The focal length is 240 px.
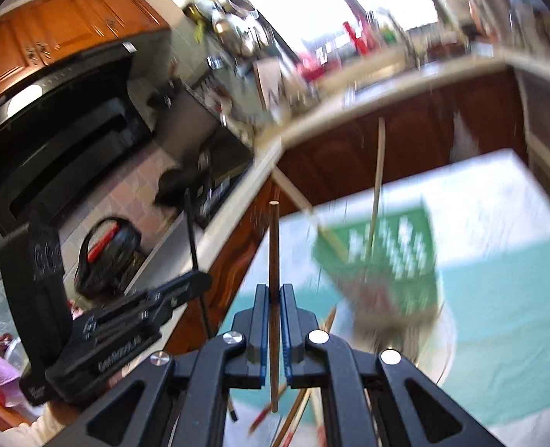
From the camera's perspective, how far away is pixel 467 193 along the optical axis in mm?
311

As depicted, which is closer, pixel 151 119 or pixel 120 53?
pixel 120 53

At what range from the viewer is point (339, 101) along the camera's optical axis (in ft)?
3.359

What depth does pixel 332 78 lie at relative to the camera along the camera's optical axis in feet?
4.270

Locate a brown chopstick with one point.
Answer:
(273, 249)

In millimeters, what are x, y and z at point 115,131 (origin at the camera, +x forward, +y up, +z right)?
(903, 456, -782)

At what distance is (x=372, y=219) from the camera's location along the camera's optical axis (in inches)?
9.45

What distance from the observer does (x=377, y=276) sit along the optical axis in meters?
0.217

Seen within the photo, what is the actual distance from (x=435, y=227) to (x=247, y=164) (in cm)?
87.6

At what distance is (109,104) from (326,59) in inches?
53.33

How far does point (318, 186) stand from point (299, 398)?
1076 mm

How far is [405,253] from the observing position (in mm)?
243

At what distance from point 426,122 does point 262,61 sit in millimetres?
881

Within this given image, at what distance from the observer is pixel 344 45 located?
1.247m

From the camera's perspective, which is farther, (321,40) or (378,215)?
(321,40)

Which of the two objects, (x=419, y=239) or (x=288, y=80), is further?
(x=288, y=80)

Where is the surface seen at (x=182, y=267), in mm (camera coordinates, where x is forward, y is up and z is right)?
(622, -122, -260)

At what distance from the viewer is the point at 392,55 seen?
1053 mm
